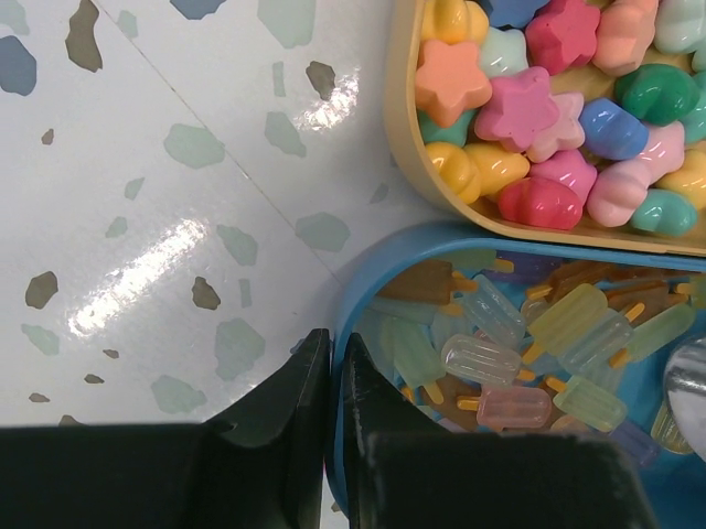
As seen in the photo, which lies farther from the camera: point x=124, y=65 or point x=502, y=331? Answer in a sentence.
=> Of the two, point x=124, y=65 and point x=502, y=331, the farther is point x=502, y=331.
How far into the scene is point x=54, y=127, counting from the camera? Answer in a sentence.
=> The z-distance from the camera to point x=54, y=127 is 131 millimetres.
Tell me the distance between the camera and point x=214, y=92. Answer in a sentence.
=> In camera coordinates, point x=214, y=92 has a depth of 135 millimetres.
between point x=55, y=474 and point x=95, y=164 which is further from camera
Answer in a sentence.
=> As for point x=55, y=474 and point x=95, y=164, the farther away is point x=95, y=164.
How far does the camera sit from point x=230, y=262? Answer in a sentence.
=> The image puts point x=230, y=262 at a depth of 148 millimetres.
